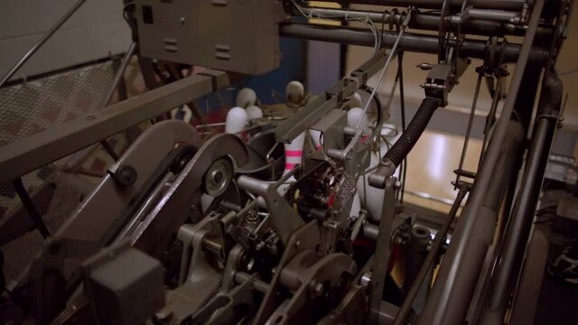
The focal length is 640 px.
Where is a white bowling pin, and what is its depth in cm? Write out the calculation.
Position in the image: (368, 190)
Endpoints: (371, 218), (385, 125)
Size in pixels = √((385 - 371)² + (218 - 125)²) = 94 px
True size ≈ 34.0 cm
Distance from the camera = focal length · true size / size in pixels = 640 · 34.0 / 94 = 231.5 cm
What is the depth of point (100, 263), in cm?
115.9
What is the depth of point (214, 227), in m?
1.546
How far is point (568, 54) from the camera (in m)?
3.027
